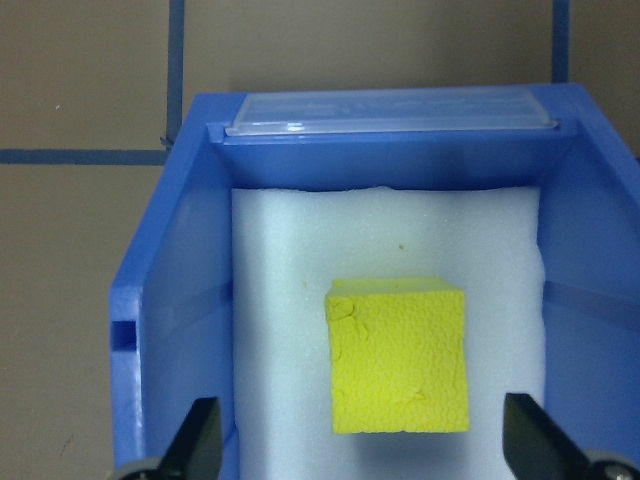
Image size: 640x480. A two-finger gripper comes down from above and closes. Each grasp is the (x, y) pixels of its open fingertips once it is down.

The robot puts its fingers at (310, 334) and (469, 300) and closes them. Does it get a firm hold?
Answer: Yes

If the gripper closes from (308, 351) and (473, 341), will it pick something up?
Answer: Yes

